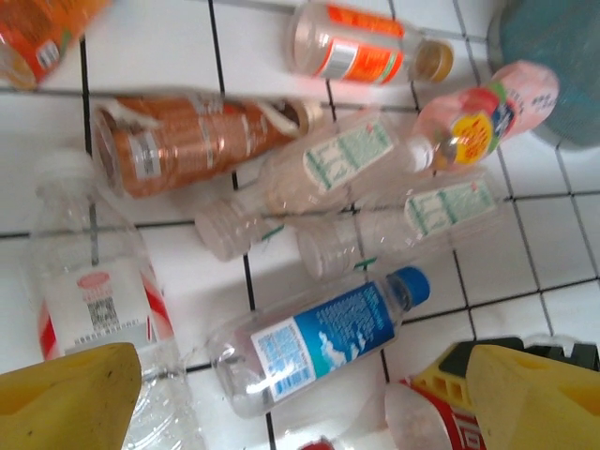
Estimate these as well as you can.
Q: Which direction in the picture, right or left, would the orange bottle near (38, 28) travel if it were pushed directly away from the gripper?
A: Left
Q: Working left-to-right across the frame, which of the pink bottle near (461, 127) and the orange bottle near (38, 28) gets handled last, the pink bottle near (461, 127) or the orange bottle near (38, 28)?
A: The pink bottle
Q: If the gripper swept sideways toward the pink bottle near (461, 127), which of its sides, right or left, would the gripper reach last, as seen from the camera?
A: Right
